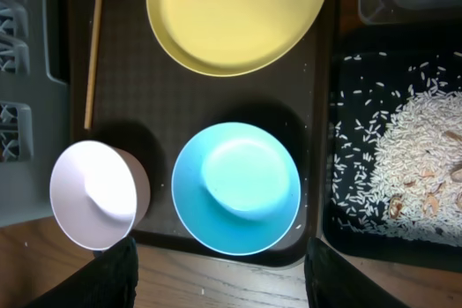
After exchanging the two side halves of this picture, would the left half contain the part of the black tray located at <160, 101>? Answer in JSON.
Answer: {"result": "no"}
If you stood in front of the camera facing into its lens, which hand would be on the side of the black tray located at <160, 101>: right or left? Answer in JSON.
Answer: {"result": "right"}
